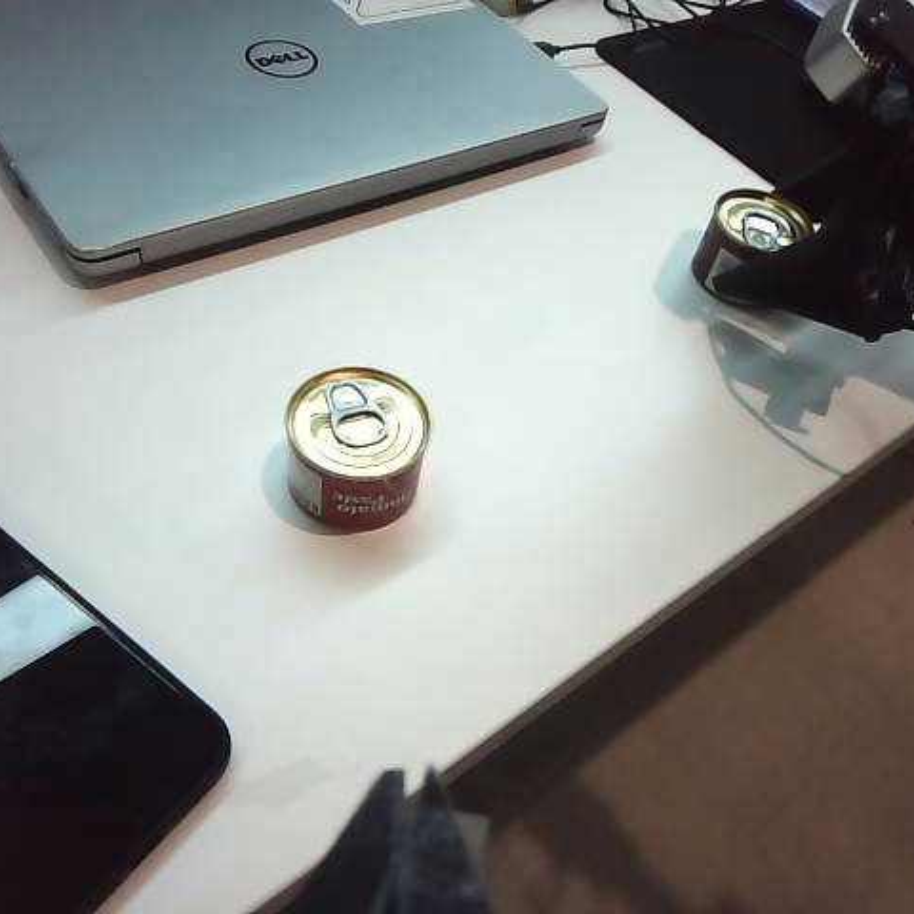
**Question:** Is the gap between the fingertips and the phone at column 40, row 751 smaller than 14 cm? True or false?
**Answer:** False.

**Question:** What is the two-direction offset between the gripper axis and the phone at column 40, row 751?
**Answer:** 12.7 cm left / 12.3 cm down.

